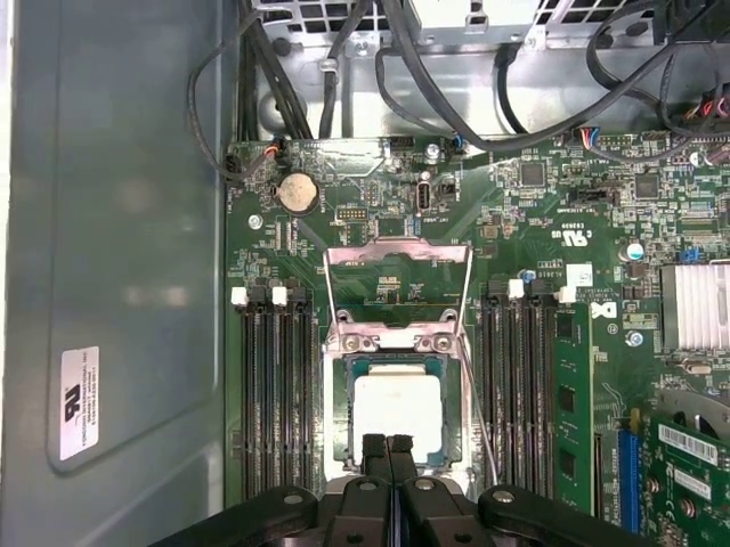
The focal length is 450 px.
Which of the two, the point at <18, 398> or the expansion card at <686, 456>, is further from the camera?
The expansion card at <686, 456> is further away.
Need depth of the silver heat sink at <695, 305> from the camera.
The silver heat sink at <695, 305> sits about 8.6 inches away.
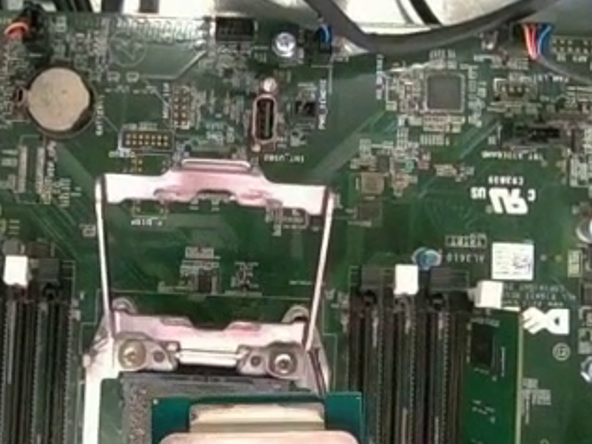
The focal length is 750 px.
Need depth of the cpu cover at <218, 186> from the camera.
The cpu cover at <218, 186> sits about 9.1 inches away.
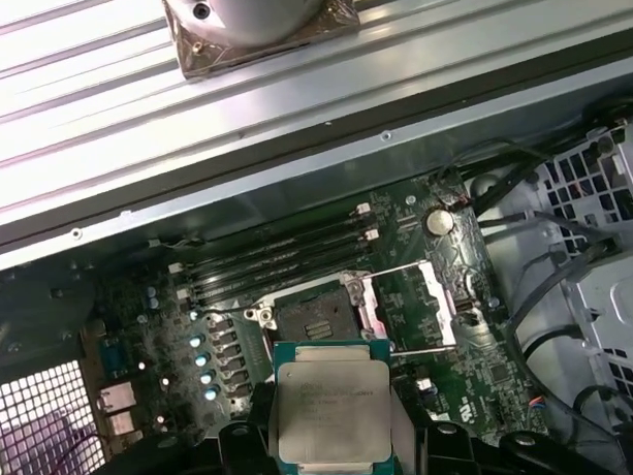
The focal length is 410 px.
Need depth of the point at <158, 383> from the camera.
The point at <158, 383> sits about 12.2 inches away.
